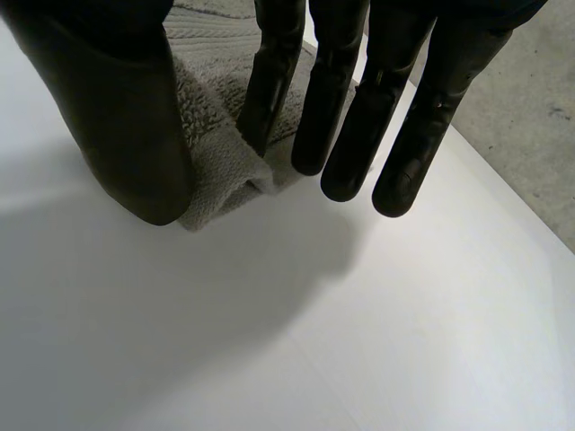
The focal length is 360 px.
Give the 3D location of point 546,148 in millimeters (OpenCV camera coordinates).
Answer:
(374, -91, 500)

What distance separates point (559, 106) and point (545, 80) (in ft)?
0.132

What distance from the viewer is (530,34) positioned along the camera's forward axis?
478 millimetres

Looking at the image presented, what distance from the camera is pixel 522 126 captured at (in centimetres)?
50.9

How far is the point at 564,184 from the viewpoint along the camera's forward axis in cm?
49.9

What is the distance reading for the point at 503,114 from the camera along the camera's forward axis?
20.38 inches

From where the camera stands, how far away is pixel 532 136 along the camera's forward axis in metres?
0.505

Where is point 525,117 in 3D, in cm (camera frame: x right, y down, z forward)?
(34.6, -13.7, 50.4)

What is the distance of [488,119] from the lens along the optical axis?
1.739 ft

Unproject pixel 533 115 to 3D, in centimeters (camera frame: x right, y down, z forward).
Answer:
(35.4, -13.8, 49.9)

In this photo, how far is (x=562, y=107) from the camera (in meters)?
0.479

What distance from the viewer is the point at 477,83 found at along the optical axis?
20.68 inches

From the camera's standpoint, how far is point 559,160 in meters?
0.495
